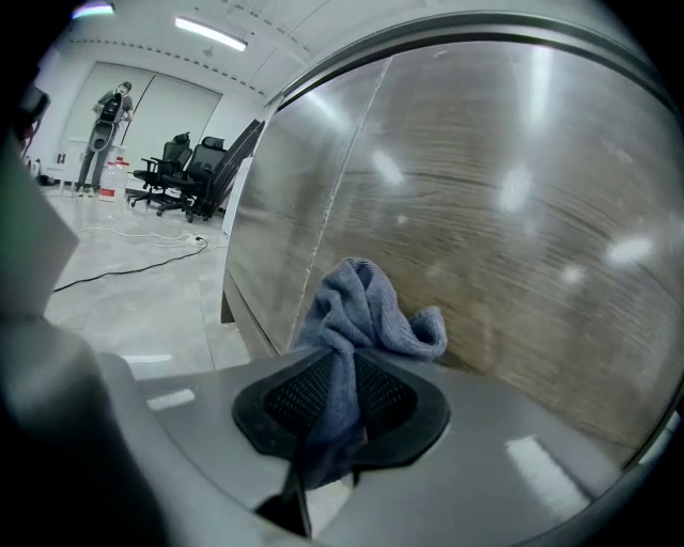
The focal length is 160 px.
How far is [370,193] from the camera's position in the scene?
4.61 inches

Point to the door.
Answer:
(514,213)

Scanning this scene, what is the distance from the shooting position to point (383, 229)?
108 mm

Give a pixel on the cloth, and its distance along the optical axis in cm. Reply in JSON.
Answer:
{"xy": [368, 303], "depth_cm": 10.6}

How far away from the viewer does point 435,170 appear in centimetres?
8.6

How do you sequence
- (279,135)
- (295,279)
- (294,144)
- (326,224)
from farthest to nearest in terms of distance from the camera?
(279,135) → (294,144) → (295,279) → (326,224)

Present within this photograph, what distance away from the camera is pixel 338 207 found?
0.138m

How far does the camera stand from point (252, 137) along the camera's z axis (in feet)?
5.651

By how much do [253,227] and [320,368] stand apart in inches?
11.19

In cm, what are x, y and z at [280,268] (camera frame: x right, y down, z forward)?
(-8.7, -0.2, 19.6)

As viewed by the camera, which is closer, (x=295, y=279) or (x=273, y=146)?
(x=295, y=279)

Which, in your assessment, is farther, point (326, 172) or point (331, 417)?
point (326, 172)

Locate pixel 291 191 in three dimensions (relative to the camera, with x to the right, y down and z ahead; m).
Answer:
(-0.076, -0.105, 0.195)

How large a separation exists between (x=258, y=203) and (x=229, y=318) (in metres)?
0.405

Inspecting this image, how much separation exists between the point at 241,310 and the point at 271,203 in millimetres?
229

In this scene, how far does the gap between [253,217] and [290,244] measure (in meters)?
0.163

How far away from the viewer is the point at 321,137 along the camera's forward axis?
168 millimetres

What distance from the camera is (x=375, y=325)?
0.100 m

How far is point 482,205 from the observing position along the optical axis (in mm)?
69
